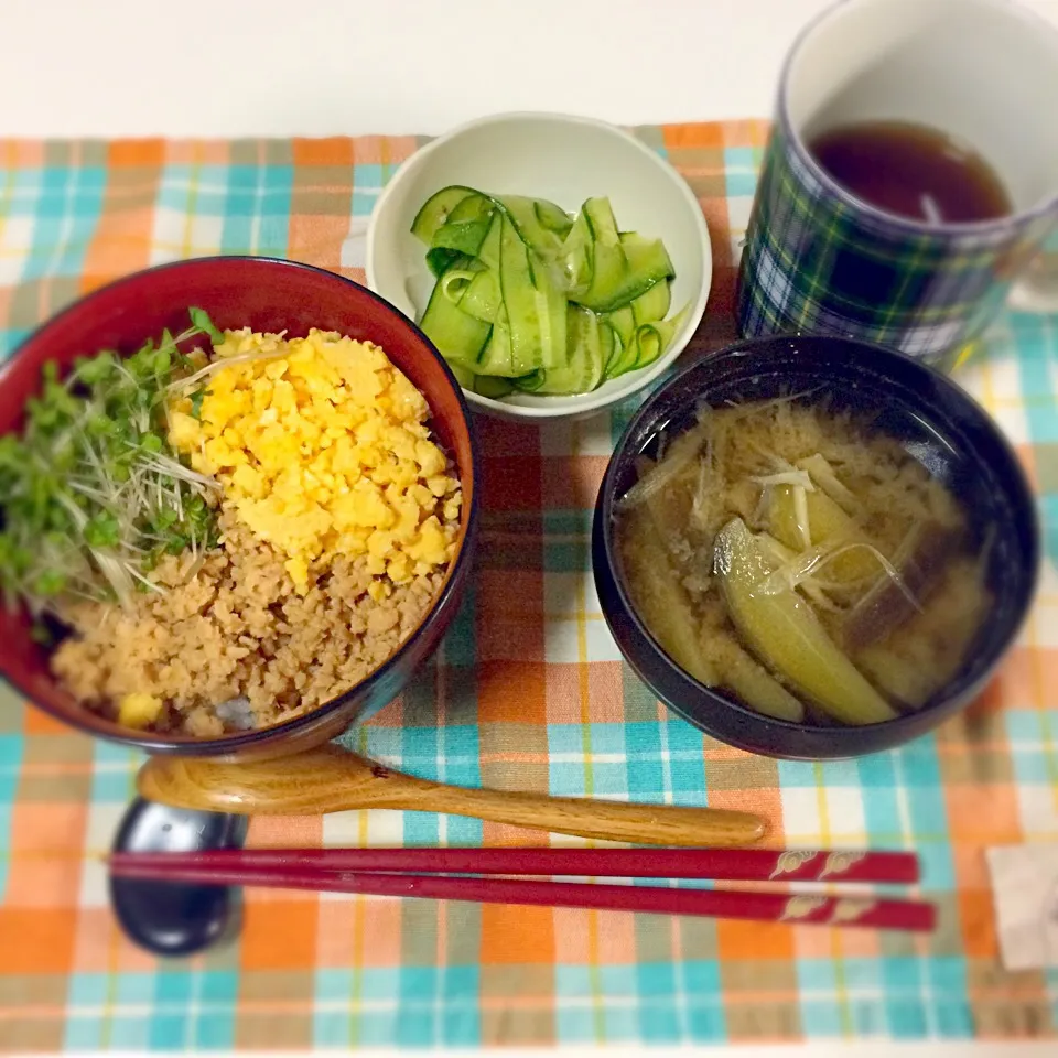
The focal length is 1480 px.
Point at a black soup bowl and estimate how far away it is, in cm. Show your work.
Pixel: (896, 416)
Edge pixels: (635, 670), (982, 409)
Size in pixels = √((982 − 635)² + (670 − 409)²) = 434 px
Physical size ≈ 11.0 cm
Depth = focal length × physical size ÷ size in pixels = 1480 × 11.0 ÷ 434 = 37.5 cm
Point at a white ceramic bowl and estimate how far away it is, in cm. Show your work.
Pixel: (565, 183)
Edge pixels: (384, 193), (711, 256)
Size in pixels = √((711 − 384)² + (256 − 193)²) = 333 px
Physical size ≈ 9.7 cm
Depth = focal length × physical size ÷ size in pixels = 1480 × 9.7 ÷ 333 = 43.1 cm
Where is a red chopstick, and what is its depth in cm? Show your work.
Pixel: (558, 892)
Edge pixels: (111, 870), (932, 914)
Size in pixels = √((932 − 111)² + (914 − 870)²) = 822 px
Physical size ≈ 21.4 cm
Depth = focal length × physical size ÷ size in pixels = 1480 × 21.4 ÷ 822 = 38.5 cm
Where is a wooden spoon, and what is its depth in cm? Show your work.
Pixel: (414, 794)
Edge pixels: (141, 772), (763, 829)
Size in pixels = √((763 − 141)² + (829 − 772)²) = 625 px
Physical size ≈ 16.5 cm
Depth = focal length × physical size ÷ size in pixels = 1480 × 16.5 ÷ 625 = 39.1 cm
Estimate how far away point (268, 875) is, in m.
0.385
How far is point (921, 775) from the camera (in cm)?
39.3
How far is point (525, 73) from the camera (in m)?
0.487
